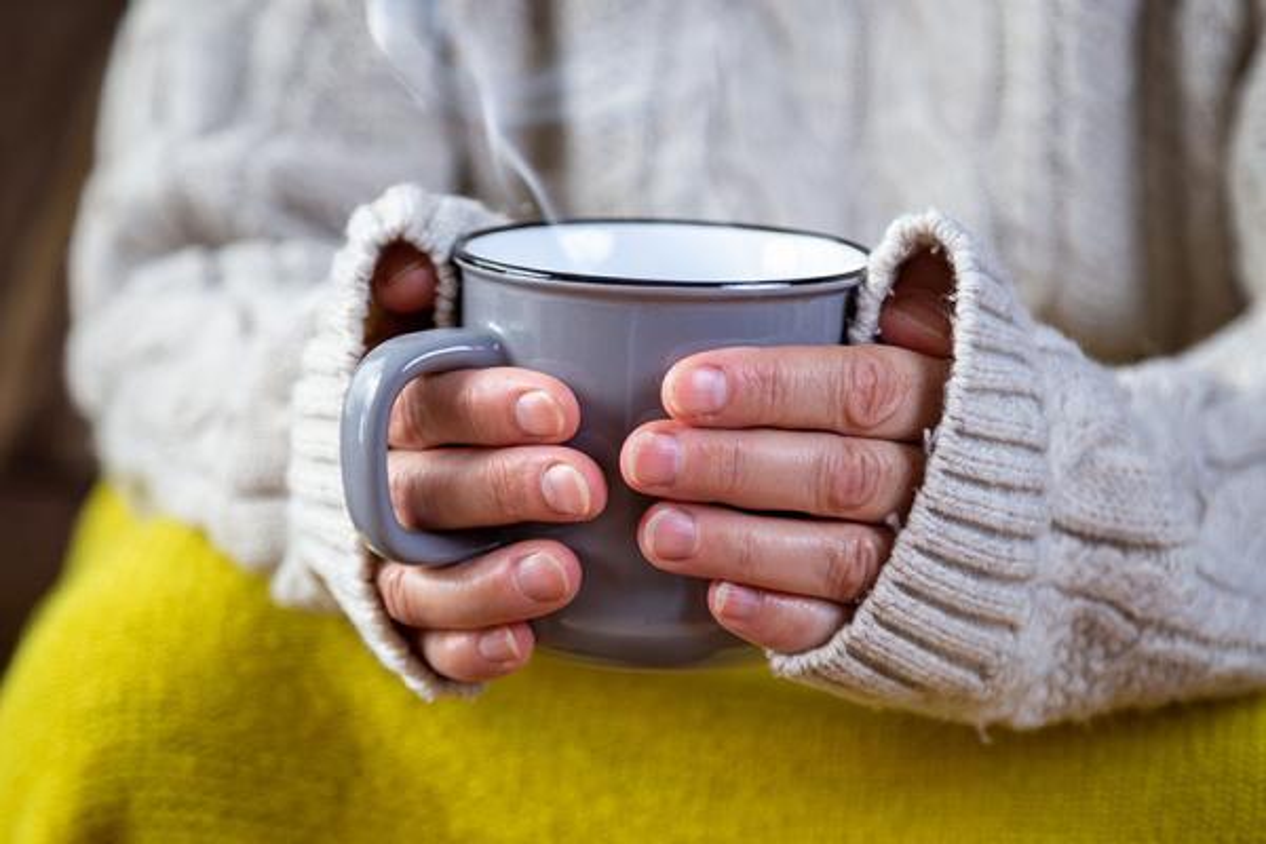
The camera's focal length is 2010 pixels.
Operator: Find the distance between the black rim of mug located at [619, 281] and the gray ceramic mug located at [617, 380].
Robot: about 2.2 cm
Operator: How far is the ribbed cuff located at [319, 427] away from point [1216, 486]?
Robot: about 22.3 cm
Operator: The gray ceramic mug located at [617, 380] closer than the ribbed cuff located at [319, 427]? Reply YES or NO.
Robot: YES
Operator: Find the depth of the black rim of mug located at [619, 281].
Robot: about 40.1 cm
